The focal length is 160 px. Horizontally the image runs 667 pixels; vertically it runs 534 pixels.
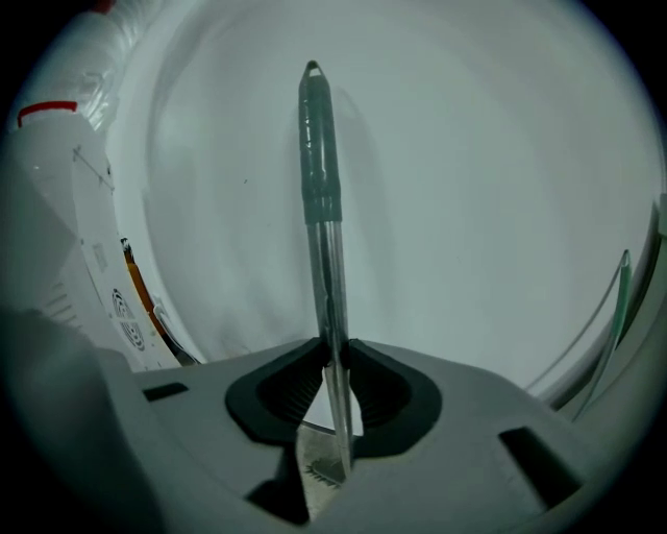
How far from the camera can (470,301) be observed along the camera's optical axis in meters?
0.115

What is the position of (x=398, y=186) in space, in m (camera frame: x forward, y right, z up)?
(0.103, 0.046, 0.054)

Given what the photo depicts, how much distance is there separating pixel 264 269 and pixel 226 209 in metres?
0.081

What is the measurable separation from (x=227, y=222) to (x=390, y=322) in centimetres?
20.6

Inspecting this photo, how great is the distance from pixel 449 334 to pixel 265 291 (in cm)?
20.8

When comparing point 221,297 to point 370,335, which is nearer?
point 370,335

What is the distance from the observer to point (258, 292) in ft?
0.599

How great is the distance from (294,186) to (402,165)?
8.6 centimetres

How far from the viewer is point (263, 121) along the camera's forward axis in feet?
0.355

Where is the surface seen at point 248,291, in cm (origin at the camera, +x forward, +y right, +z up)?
(18.9, -11.1, -3.9)

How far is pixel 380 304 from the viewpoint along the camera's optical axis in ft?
0.461

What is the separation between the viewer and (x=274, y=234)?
0.479ft

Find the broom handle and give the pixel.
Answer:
(321, 208)

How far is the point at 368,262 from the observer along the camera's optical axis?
0.130m

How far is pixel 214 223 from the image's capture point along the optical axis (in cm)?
16.7

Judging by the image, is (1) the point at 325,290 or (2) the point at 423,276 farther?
(2) the point at 423,276

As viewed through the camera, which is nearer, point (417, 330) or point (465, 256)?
point (465, 256)

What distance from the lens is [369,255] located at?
12.7 centimetres
